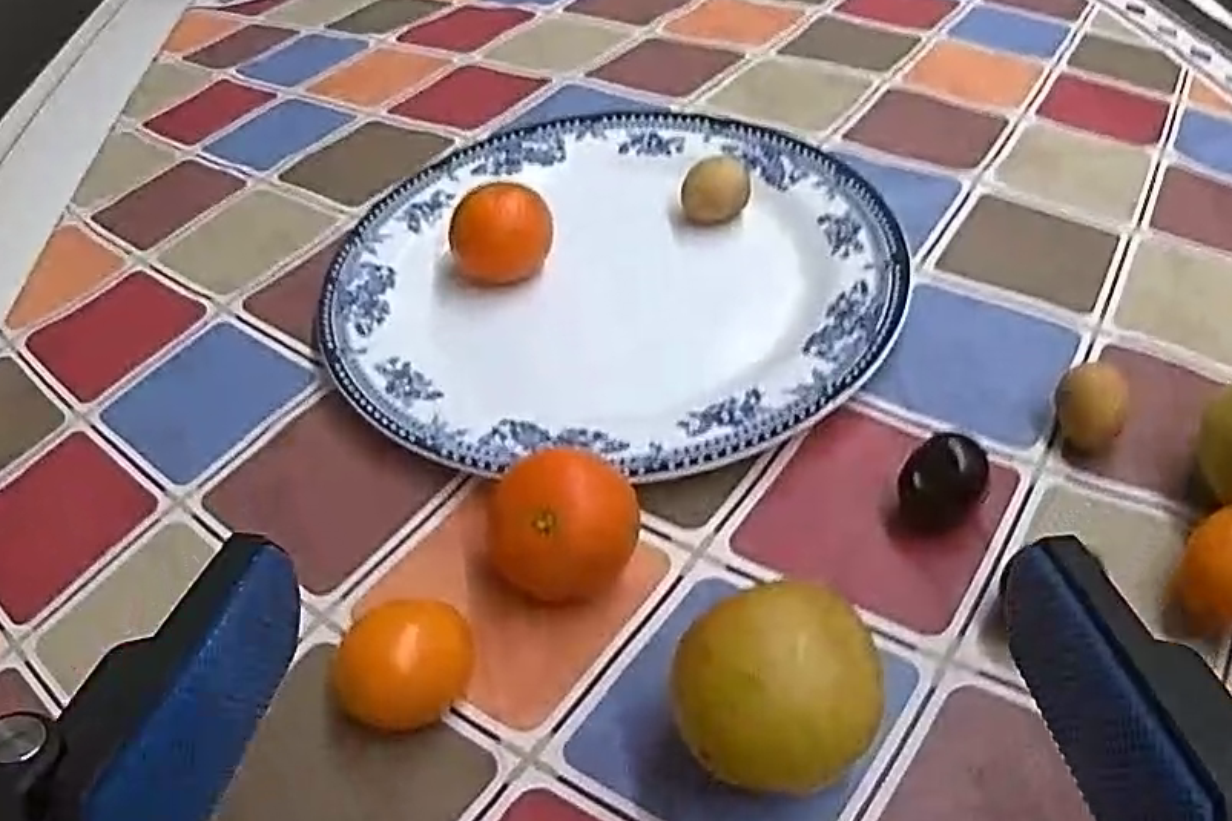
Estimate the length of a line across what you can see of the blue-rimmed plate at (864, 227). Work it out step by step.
Physical size ≈ 21.4 cm
Opposite edges: (326, 283), (905, 305)
Size in pixels = sqrt((905 - 326)^2 + (305 - 283)^2) = 579 px
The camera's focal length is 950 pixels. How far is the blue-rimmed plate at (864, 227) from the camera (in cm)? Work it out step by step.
Distance from the camera = focal length * physical size / size in pixels = 950 * 21.4 / 579 = 35.1 cm
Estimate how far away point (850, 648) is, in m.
0.188
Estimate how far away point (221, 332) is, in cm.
34.8
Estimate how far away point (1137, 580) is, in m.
0.234
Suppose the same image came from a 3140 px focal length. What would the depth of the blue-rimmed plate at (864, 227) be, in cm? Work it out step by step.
Distance from the camera = focal length * physical size / size in pixels = 3140 * 21.4 / 579 = 116.1 cm
